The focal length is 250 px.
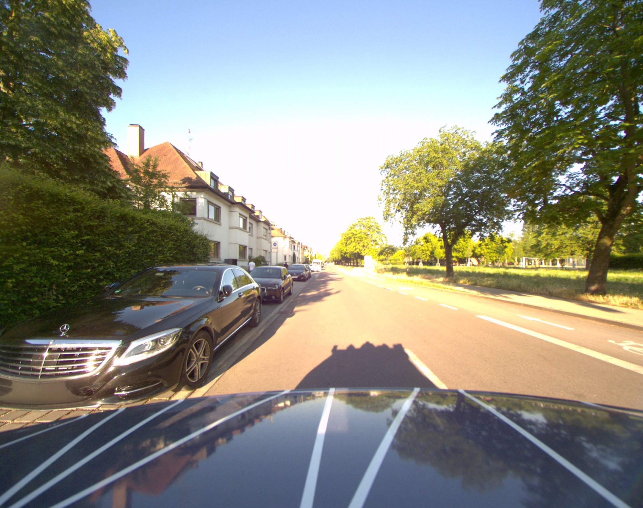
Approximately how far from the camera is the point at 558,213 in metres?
8.01

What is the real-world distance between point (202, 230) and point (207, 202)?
95.5 inches

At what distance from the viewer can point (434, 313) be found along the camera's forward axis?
301 inches

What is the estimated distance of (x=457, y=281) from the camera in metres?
16.2

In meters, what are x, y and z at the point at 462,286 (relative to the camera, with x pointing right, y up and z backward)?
(8.08, -1.88, -13.82)

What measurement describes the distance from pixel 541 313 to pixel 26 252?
1230 centimetres

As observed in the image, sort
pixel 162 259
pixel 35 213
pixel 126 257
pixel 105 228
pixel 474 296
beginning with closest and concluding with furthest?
pixel 35 213, pixel 105 228, pixel 126 257, pixel 162 259, pixel 474 296

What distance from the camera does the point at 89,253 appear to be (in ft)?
21.1

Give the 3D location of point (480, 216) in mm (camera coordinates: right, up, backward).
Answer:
(10516, 2445, -16115)

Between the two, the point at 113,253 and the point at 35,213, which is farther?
the point at 113,253

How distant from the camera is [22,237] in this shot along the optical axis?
4.91 meters

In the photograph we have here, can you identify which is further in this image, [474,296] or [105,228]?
[474,296]

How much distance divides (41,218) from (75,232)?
0.86m

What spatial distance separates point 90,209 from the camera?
21.0ft

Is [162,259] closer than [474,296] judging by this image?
Yes

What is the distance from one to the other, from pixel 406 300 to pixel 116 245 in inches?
391

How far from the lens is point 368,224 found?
55.2m

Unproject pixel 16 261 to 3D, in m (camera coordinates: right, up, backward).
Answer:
(-5.63, -0.15, -4.91)

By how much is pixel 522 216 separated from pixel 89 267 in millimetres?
13274

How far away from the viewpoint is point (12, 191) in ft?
16.0

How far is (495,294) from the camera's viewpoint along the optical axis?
10.5 metres

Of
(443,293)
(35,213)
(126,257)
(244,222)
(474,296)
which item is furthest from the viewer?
(244,222)

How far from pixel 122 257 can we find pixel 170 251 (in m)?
2.24
